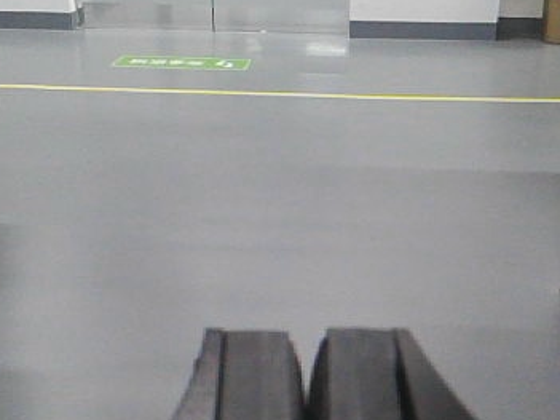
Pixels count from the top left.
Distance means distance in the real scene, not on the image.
Q: how far the point at (414,146) from the point at (246,139)
A: They're about 0.66 m apart.
Q: how far the point at (145,360) from the point at (80,205)
A: They're about 0.92 m apart.
Q: how far the point at (329,275) from the point at (122,222)
A: They're about 0.71 m apart.
Q: What is the distance between the camera and the point at (369,205)?
A: 2.50 m from the camera.
Q: Identify the one closer to the camera: the point at (145,360) or the point at (414,146).
A: Going with the point at (145,360).
Q: Taking the point at (329,275) as the closer one, how much farther is the point at (246,139)?
A: About 1.03 m.
Q: What depth would a depth sensor at the camera report for the point at (80,205)?
A: The point at (80,205) sits about 2.53 m away.
Q: depth from camera for the point at (122,222)
A: 2.42 m or so.
